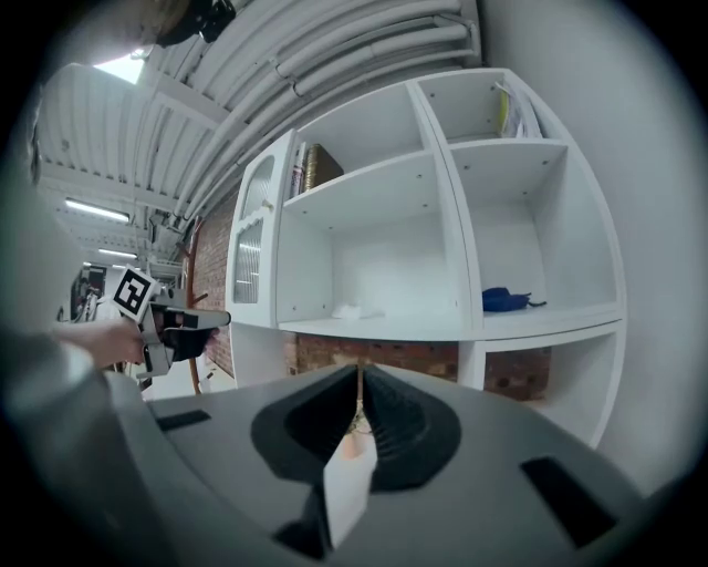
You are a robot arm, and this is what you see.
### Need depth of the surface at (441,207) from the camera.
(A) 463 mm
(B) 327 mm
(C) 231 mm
(B)

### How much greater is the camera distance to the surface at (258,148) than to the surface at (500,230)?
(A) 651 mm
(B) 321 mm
(A)

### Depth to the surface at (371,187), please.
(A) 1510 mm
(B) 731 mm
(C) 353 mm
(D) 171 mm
(C)

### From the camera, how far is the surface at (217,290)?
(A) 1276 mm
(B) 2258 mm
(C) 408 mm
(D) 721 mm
(A)

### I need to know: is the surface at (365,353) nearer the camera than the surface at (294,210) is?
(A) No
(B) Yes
(A)

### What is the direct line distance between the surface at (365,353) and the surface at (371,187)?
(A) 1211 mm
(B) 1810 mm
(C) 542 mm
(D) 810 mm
(C)

